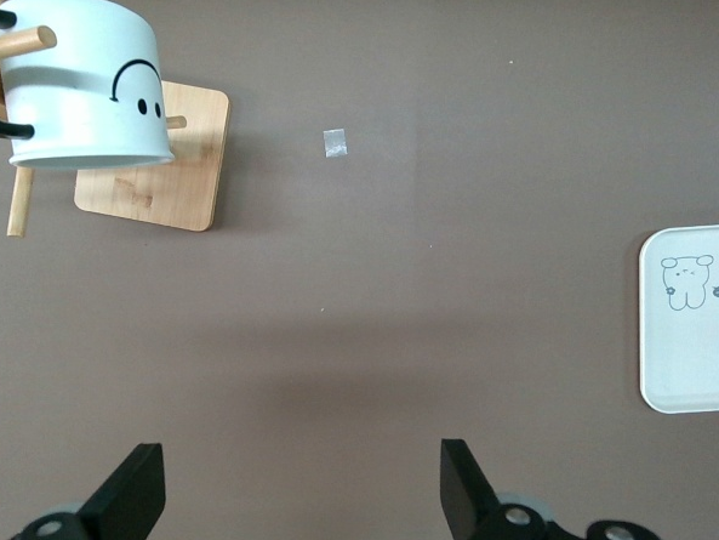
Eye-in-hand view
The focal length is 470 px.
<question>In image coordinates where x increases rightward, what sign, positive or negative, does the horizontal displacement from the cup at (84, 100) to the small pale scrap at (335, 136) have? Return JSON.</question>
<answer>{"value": "positive"}</answer>
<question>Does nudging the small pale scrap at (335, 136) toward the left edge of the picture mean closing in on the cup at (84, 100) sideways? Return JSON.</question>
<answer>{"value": "yes"}</answer>
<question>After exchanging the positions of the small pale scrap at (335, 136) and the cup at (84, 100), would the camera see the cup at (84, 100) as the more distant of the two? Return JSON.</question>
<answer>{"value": "yes"}</answer>
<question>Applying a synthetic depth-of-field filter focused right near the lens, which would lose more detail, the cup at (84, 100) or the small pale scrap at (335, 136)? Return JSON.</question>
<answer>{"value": "the small pale scrap"}</answer>
